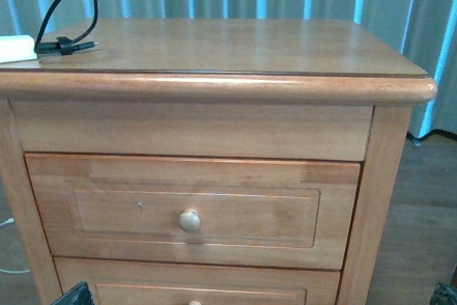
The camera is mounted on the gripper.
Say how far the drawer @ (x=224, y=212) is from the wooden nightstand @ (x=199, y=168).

2.5 in.

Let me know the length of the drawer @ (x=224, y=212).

14.6 in.

